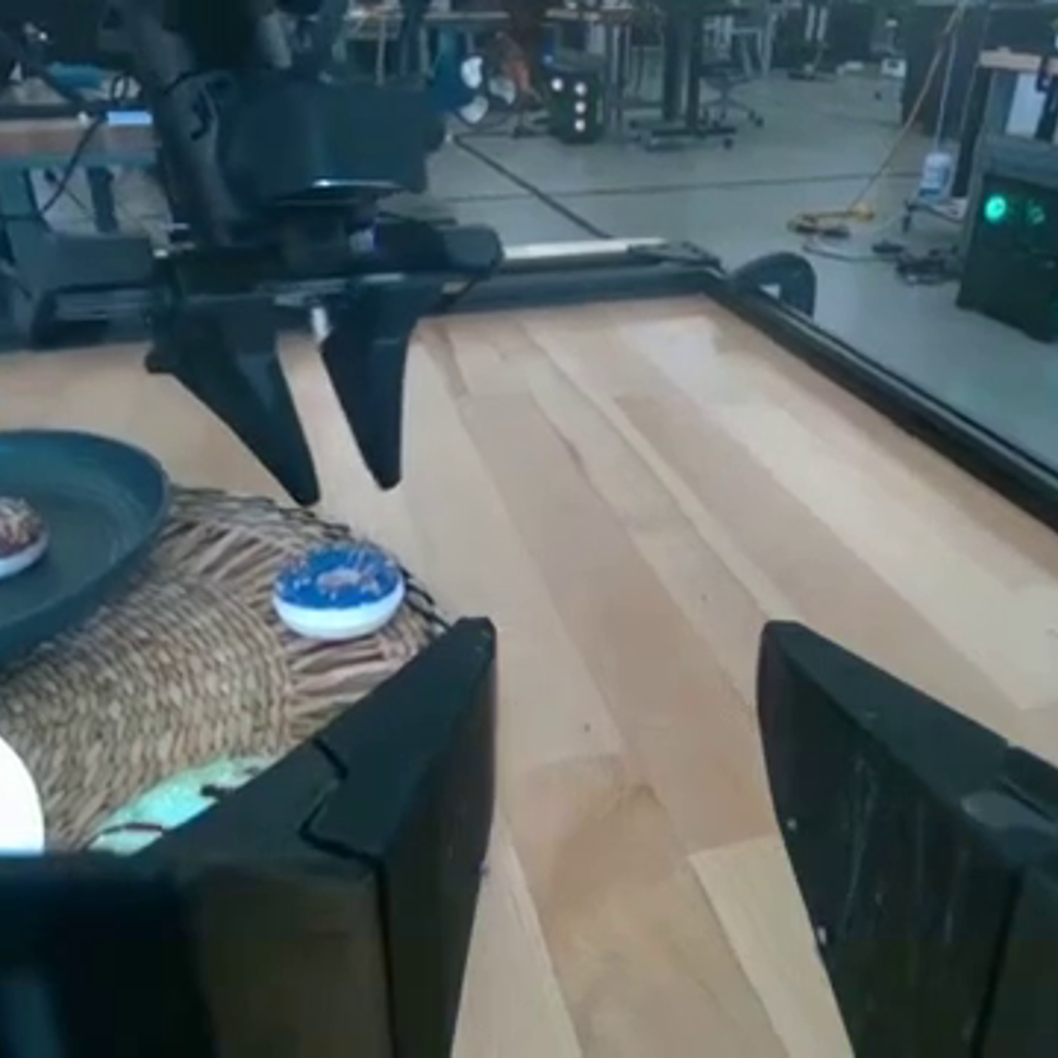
How wide does the hand have to open to take the blue-purple sprinkled donut located at (x=336, y=592)? A rough figure will do.
About 0.05m.

What's the z-distance of the blue-purple sprinkled donut located at (x=336, y=592) from the camera? A rough figure will do.
Depth: 0.37m.

